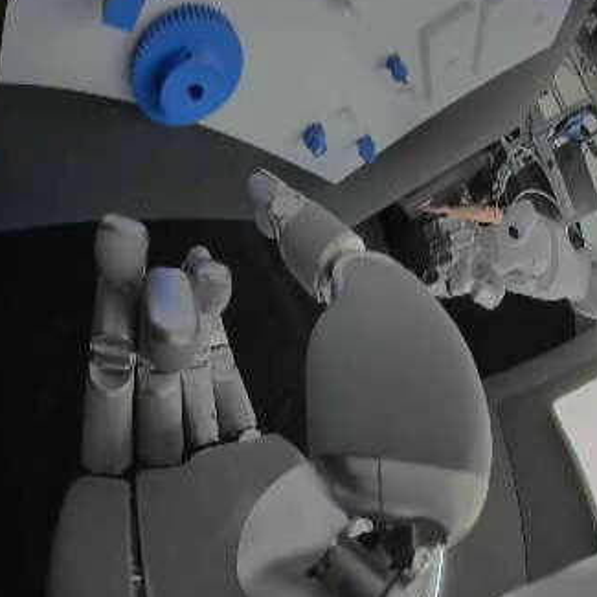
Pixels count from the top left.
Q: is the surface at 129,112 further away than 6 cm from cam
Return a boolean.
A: true
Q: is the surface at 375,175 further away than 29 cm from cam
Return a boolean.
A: true
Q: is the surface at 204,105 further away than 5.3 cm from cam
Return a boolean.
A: true
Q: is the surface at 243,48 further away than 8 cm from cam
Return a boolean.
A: true
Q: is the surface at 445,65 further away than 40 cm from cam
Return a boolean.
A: false
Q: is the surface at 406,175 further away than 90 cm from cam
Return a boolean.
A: false
